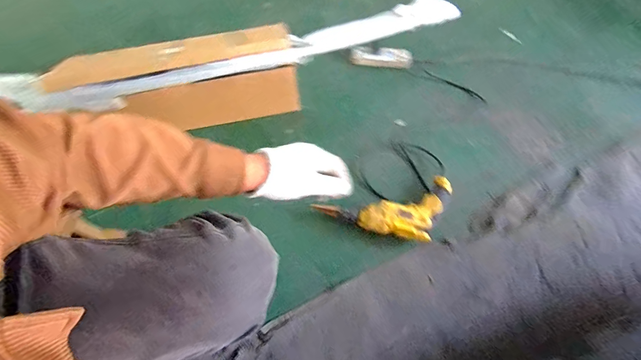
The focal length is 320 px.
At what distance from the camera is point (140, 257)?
320 millimetres

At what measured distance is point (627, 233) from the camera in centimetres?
77.2

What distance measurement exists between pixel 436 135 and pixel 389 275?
16.45 inches

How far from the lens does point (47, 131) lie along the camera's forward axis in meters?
0.322

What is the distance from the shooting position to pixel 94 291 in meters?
0.304

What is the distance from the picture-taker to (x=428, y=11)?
864mm

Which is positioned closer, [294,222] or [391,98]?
[294,222]

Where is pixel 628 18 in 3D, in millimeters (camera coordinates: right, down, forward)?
(1110, -584, 1169)

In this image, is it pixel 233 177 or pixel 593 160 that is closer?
pixel 233 177

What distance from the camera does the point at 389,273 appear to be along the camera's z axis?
76.4 centimetres

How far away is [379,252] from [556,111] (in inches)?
25.68

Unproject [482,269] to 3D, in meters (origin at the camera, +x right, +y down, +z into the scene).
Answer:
(0.379, 0.210, 0.758)

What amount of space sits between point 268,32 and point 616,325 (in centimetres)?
96.8

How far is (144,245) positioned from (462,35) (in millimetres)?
1044

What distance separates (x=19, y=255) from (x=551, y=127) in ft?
3.653

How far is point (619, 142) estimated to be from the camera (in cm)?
86.7

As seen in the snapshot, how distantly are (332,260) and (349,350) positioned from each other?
0.634 feet

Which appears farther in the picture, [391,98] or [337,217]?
[391,98]

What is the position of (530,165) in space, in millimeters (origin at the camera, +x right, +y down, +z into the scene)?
(560, -39, 864)

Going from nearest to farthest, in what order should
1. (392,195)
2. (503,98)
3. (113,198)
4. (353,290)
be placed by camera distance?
(113,198)
(353,290)
(392,195)
(503,98)

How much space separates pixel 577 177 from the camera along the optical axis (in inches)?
33.27

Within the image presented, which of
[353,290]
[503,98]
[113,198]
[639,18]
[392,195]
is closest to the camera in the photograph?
[113,198]

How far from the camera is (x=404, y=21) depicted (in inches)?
31.76
